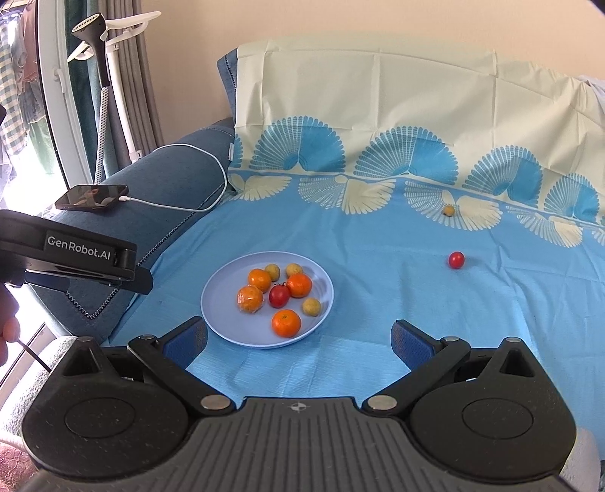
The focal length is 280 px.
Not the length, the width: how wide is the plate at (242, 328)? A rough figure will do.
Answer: I'd put it at 19 cm.
